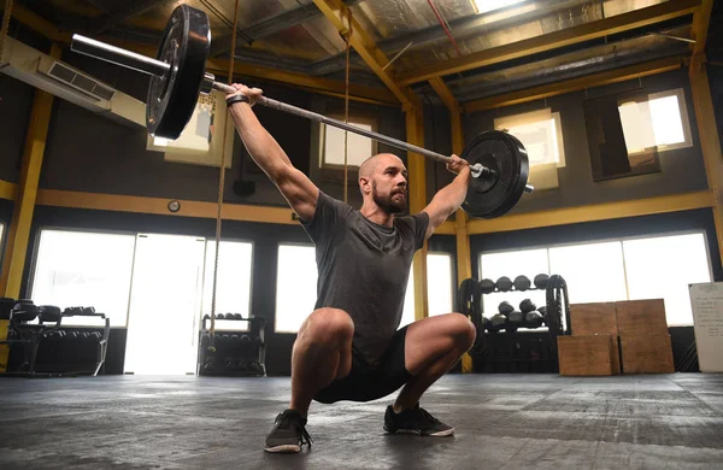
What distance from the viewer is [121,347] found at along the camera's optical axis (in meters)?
6.29

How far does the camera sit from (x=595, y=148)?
7191 mm

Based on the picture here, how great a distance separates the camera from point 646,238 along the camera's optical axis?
6.73m

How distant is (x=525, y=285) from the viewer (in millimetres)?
6840

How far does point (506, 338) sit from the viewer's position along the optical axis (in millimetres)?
7324

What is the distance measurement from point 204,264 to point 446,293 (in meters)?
3.58

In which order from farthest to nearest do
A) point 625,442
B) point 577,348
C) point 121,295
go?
point 121,295 → point 577,348 → point 625,442

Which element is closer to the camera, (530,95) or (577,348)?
(577,348)

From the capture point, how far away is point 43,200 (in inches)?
242

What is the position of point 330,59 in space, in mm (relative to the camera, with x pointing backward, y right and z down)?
(-7133, -440, -2511)

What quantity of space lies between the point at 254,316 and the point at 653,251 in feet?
17.5

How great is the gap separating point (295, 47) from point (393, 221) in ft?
19.9

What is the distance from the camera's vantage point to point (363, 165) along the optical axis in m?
1.59

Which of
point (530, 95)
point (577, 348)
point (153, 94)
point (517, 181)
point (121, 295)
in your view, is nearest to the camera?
point (153, 94)

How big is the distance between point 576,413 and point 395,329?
948 mm

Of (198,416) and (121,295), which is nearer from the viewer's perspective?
(198,416)

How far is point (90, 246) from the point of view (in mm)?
6402

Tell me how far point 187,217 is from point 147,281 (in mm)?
978

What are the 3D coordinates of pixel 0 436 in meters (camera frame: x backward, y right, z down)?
(-1.33, -0.97, 0.54)

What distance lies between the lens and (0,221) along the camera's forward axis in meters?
5.88

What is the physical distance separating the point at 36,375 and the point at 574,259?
678cm

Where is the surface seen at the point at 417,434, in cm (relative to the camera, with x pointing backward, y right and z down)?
(-139, 16, 56)
